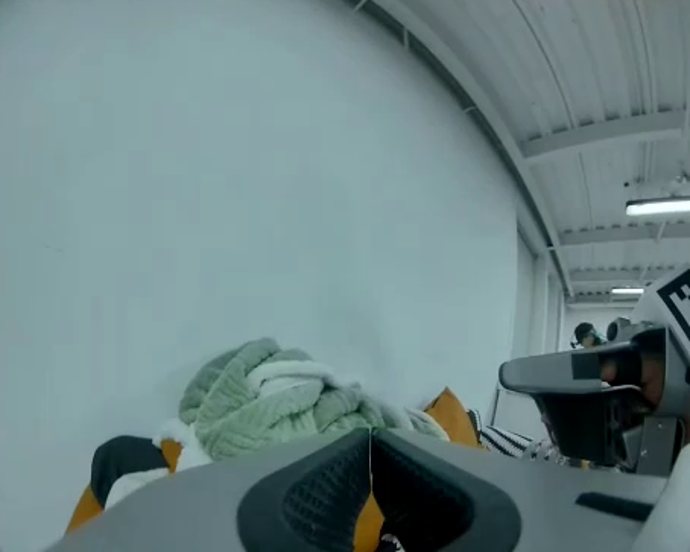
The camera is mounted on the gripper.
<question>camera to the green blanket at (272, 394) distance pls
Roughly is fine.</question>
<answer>37 cm.</answer>
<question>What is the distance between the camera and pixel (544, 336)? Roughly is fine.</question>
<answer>255 cm.</answer>
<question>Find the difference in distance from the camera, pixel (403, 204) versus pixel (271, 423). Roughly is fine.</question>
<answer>63 cm.</answer>
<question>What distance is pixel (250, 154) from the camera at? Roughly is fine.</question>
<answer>63 cm.</answer>
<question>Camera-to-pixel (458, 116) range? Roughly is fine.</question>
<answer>144 cm.</answer>
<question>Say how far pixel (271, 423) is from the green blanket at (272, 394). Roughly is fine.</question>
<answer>5 cm.</answer>
